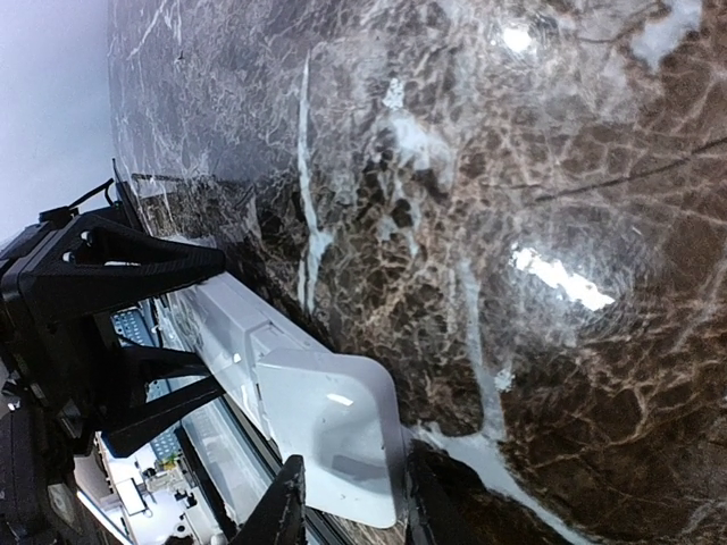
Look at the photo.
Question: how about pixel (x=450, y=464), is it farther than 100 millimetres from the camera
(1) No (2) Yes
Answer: 1

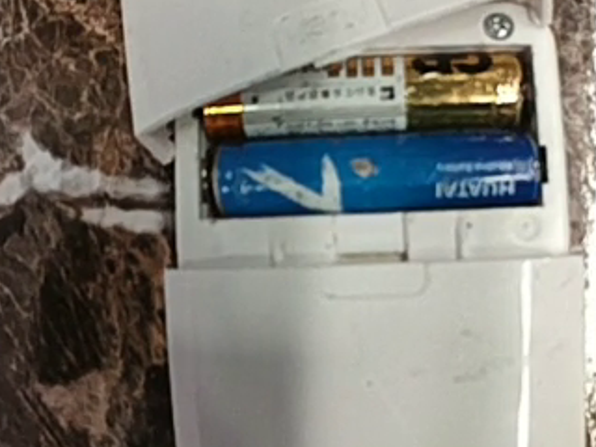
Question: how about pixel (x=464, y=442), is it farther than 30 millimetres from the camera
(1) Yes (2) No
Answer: 1

